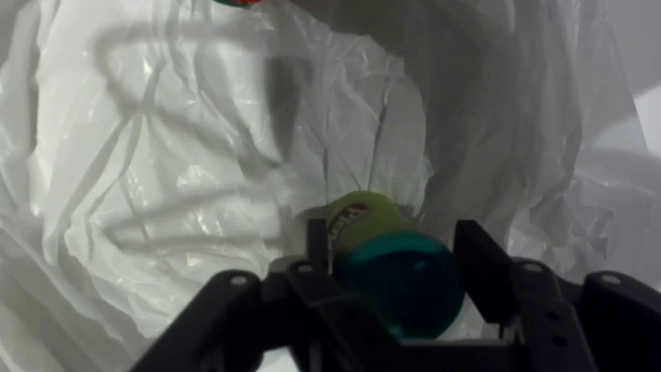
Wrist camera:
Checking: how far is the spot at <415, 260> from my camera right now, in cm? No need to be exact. 14 cm
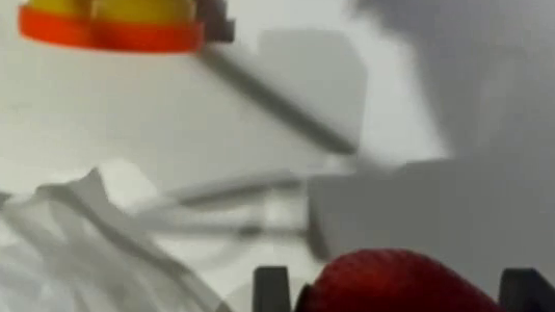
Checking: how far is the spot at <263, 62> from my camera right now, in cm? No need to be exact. 25 cm
